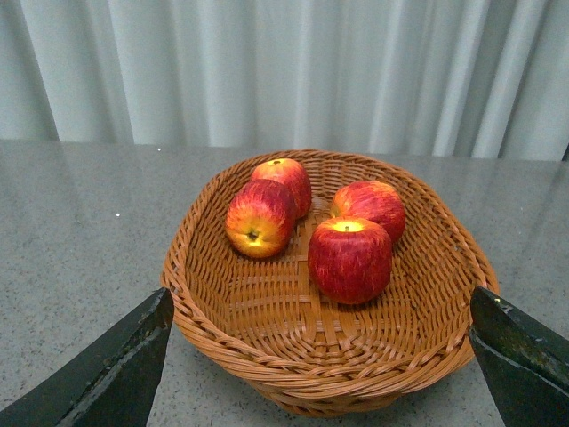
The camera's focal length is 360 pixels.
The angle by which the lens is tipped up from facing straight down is 61°.
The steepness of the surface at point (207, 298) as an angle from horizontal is 62°.
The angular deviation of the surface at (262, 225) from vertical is 5°.
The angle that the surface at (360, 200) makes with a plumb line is 65°.
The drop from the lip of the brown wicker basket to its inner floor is 0.06 meters.
